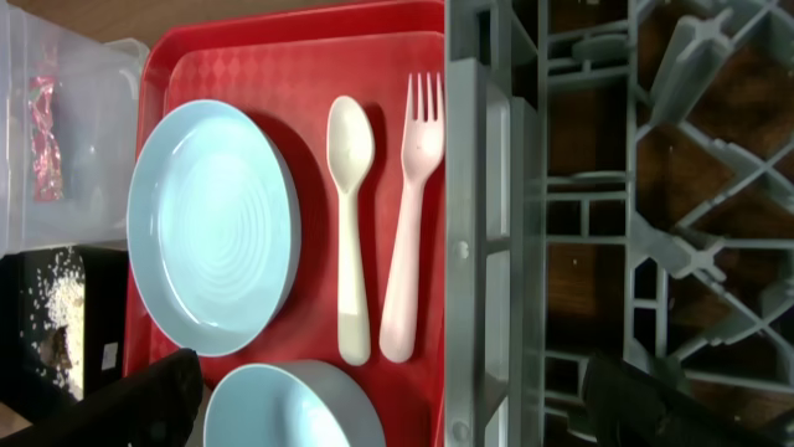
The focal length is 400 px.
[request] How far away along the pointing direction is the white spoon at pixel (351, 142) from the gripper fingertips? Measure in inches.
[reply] 6.4in
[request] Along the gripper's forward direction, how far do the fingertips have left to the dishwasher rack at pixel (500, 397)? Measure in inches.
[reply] 0.9in
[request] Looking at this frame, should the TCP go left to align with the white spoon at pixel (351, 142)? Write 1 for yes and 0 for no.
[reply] 1
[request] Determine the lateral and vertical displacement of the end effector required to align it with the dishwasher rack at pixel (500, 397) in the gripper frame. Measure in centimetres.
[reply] right: 3.5cm, then down: 3.5cm
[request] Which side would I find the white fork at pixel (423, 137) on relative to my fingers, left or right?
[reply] right
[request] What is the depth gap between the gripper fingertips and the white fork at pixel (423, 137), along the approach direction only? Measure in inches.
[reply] 5.6in
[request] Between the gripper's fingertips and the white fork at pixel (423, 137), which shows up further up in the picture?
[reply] the white fork at pixel (423, 137)
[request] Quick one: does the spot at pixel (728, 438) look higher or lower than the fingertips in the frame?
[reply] lower
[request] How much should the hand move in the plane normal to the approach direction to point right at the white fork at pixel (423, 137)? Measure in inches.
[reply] right: 0.6in, then up: 0.9in
